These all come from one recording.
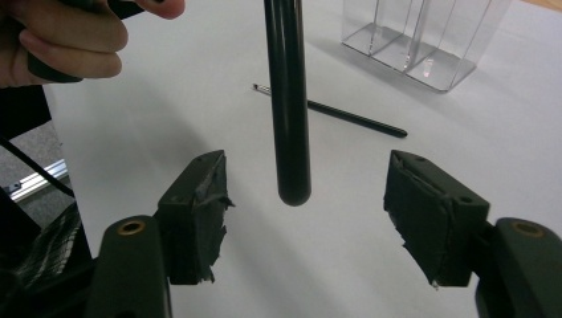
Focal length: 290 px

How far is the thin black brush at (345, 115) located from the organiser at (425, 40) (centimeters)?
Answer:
Close to 8.9 cm.
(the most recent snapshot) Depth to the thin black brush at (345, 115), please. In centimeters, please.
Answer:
I'd say 25.0 cm.
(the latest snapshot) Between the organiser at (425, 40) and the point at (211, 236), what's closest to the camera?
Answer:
the point at (211, 236)
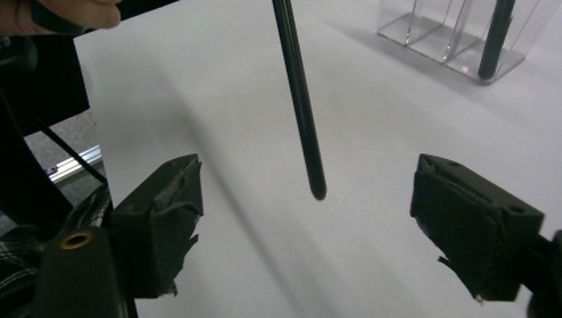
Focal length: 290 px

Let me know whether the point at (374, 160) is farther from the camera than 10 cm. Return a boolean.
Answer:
true
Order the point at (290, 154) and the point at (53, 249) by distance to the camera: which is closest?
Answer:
The point at (53, 249) is the nearer one.
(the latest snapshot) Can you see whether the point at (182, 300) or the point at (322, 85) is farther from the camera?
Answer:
I'd go with the point at (322, 85).
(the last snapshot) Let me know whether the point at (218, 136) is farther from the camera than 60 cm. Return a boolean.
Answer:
false
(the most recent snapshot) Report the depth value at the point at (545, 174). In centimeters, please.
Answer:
Estimated at 18.7 cm.
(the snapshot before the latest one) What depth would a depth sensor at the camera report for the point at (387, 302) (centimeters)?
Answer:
That's 16.5 cm.
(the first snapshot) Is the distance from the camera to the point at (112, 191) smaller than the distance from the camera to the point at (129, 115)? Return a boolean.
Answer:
true
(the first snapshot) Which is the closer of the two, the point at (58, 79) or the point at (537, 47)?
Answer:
The point at (58, 79) is closer.
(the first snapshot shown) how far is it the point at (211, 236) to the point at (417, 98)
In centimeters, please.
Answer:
Best guess: 23.9 cm.
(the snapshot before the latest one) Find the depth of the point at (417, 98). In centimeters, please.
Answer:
Maybe 25.7 cm.
